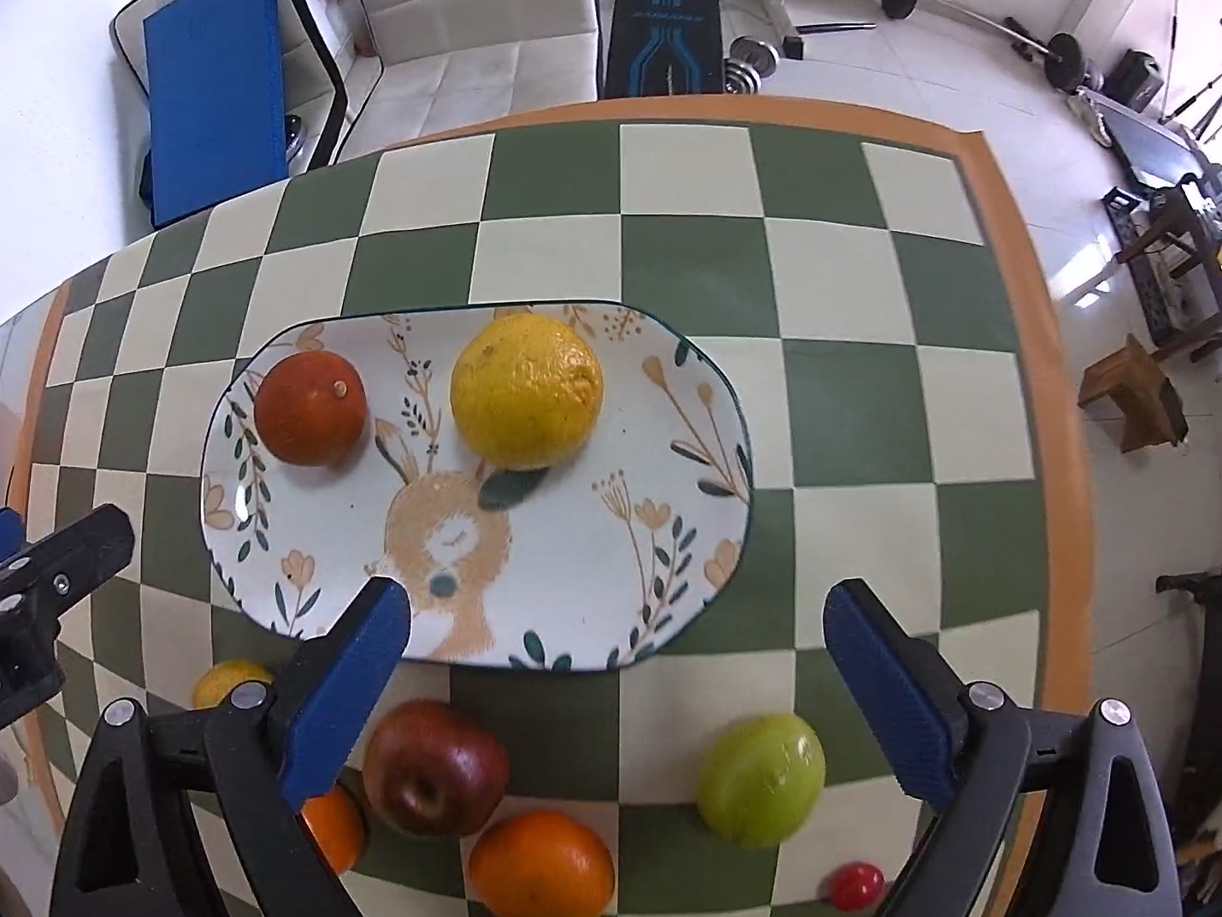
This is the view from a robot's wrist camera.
Tell me the width of the yellow citrus in the real world. In m, please.
0.059 meters
Depth check: which is nearer the camera, the dark red-orange fruit or the red apple @ (434, 767)?
the red apple
How far from the floral oval plate @ (585, 554) is the red apple @ (434, 767) (m)?
0.112 meters
I'd like the distance from the camera to the green apple @ (761, 779). In m, please.
0.167 meters
Which one's further back, the yellow citrus or the floral oval plate?
the floral oval plate
Can you estimate how far the yellow citrus @ (524, 391) is from the dark red-orange fruit @ (311, 411) (m)?
0.097 meters
